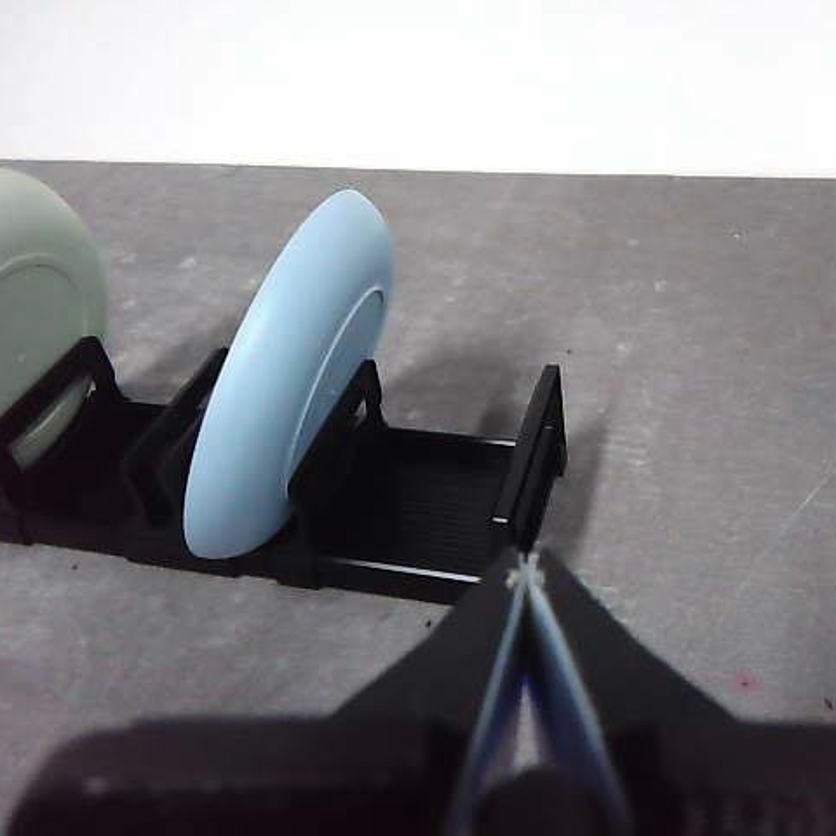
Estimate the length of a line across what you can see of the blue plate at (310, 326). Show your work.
True size ~ 18.1 cm
Opposite edges: (195, 554), (374, 208)
Size in pixels = sqrt((374 - 195)**2 + (554 - 208)**2) = 390 px
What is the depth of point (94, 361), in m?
0.499
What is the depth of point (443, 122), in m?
0.782
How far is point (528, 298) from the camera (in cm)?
62.1
